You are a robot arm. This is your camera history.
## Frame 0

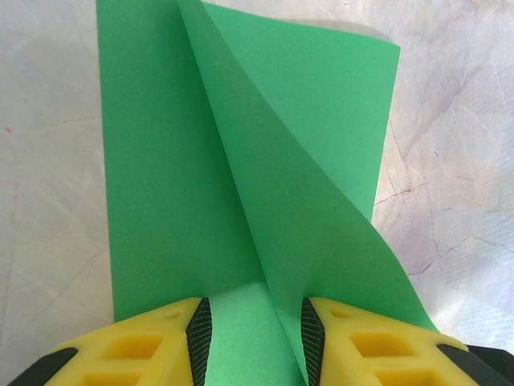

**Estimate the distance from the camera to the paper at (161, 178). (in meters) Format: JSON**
{"answer_m": 0.077}

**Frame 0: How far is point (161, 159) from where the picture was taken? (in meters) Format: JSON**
{"answer_m": 0.076}

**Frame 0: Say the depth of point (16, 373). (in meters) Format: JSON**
{"answer_m": 0.070}

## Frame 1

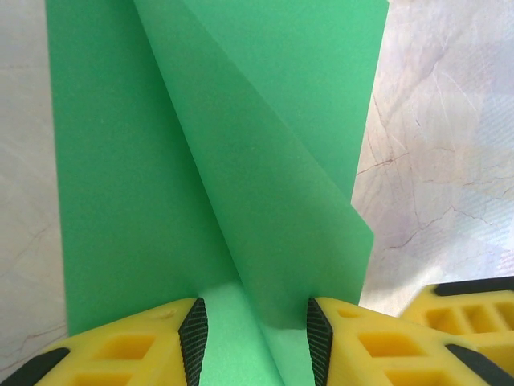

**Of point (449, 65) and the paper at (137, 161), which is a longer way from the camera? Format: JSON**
{"answer": "point (449, 65)"}

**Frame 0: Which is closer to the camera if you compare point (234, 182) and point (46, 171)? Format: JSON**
{"answer": "point (46, 171)"}

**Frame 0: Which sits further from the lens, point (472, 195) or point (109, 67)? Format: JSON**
{"answer": "point (472, 195)"}

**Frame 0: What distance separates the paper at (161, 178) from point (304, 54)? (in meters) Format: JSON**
{"answer_m": 0.053}

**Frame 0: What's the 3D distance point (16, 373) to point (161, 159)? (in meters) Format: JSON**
{"answer_m": 0.058}

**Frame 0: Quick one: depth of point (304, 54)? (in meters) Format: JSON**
{"answer_m": 0.090}

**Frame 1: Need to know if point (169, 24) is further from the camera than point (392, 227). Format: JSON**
{"answer": false}

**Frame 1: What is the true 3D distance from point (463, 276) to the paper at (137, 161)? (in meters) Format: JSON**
{"answer_m": 0.256}

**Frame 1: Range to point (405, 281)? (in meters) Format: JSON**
{"answer_m": 0.175}

